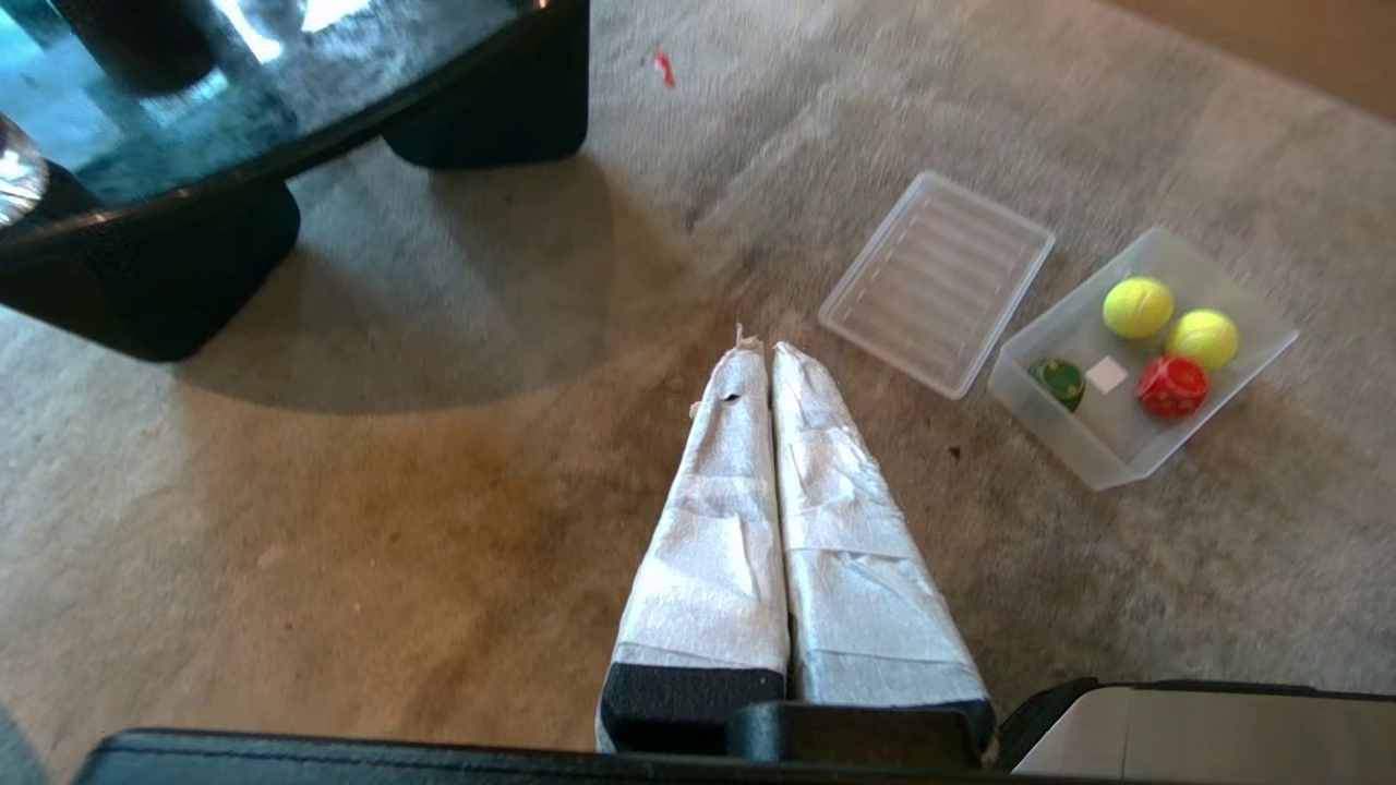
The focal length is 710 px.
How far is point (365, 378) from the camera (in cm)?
78.2
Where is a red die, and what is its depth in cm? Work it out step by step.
Pixel: (1175, 388)
Endpoints: (1159, 416), (1187, 359)
Span in pixels = sqrt((1187 - 1159)^2 + (416 - 359)^2) = 64 px
True span ≈ 6.3 cm
Depth = focal length * true span / span in pixels = 710 * 6.3 / 64 = 69.9 cm
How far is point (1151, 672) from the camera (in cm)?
64.9
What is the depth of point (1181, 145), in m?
0.92
